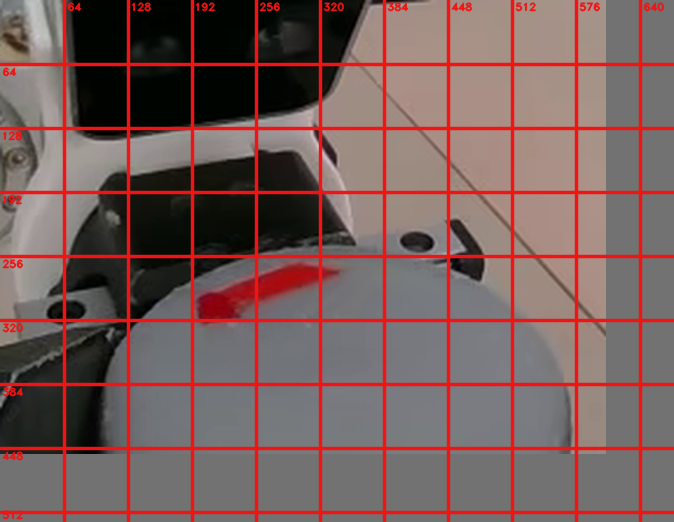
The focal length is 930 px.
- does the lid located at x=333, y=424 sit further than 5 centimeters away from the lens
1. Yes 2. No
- 1
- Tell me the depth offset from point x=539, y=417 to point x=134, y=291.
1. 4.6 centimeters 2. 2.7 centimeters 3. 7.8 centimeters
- 1
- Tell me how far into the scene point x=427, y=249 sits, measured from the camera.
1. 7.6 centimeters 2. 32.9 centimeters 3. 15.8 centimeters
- 3
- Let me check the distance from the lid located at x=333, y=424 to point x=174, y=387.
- 1.7 centimeters
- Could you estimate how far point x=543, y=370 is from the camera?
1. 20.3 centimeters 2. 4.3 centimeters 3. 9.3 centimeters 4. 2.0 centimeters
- 3
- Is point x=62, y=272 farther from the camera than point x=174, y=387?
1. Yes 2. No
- 1
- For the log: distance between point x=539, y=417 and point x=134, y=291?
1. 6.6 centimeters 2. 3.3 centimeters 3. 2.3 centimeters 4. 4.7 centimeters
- 1
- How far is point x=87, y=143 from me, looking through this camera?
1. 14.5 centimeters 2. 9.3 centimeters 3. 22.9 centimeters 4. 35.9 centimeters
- 1
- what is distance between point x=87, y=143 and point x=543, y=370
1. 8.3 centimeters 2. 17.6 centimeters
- 1
